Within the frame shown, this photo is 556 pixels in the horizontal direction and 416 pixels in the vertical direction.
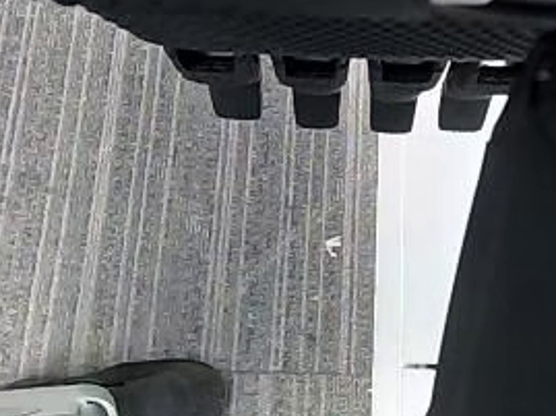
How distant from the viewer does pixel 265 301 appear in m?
0.617

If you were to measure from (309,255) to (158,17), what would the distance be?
0.555 m

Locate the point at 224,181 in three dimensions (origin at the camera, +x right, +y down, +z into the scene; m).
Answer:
(-0.053, -0.028, 0.634)

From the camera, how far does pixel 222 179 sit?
2.082 ft

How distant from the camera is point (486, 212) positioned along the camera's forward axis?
0.195 feet

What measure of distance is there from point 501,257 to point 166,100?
614mm

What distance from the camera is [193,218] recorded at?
62.6 cm

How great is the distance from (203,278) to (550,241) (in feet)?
1.896

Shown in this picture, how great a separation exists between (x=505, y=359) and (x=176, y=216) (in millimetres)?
583

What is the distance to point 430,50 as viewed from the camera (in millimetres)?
79

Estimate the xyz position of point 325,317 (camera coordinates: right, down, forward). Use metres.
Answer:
(0.048, 0.109, 0.619)

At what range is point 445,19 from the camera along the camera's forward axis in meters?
0.064

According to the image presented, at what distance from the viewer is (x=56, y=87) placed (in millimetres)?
635

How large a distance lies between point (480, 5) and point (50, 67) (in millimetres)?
639

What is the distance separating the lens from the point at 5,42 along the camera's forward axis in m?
0.638

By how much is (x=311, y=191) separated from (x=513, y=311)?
1.924 feet

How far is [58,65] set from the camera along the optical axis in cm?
64.0

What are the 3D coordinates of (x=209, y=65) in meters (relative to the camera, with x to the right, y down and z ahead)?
(-0.013, -0.027, 0.119)
